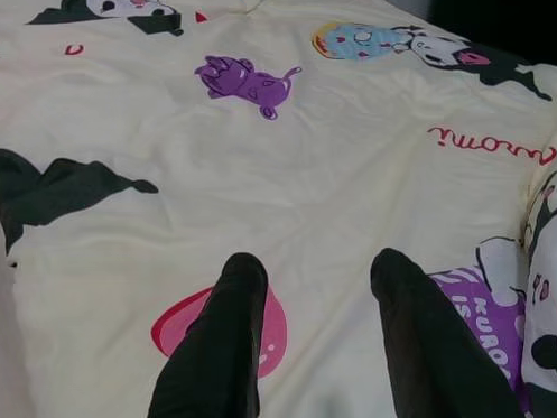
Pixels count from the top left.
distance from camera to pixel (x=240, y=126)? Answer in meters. 0.410 meters
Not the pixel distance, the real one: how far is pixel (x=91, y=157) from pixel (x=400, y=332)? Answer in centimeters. 32.3 centimeters
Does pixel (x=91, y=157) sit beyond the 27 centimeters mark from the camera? yes
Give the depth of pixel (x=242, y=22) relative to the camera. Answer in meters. 0.604 meters
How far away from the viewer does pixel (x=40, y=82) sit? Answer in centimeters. 44.1 centimeters
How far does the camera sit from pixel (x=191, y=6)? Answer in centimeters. 64.6 centimeters
